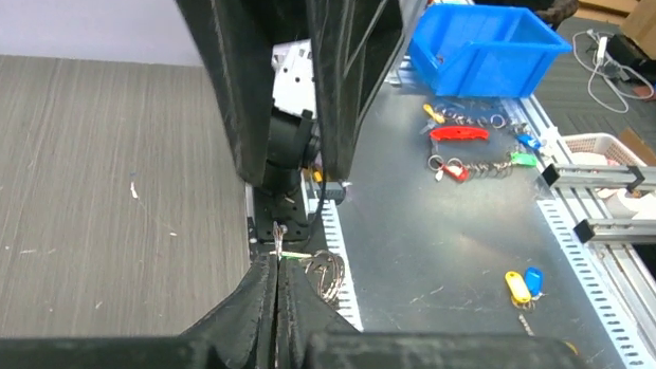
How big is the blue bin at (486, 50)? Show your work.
Physical span ≈ 27.0 cm
Edge pixels: (409, 49), (565, 52)
Apparent span = √((565 − 409)² + (52 − 49)²) = 156 px
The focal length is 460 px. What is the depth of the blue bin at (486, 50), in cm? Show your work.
Depth = focal length × physical span / apparent span = 460 × 27.0 / 156 = 79.6 cm
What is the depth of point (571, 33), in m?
2.99
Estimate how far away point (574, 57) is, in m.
2.79
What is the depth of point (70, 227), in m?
0.57
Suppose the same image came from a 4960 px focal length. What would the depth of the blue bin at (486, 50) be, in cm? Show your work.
Depth = focal length × physical span / apparent span = 4960 × 27.0 / 156 = 858.5 cm
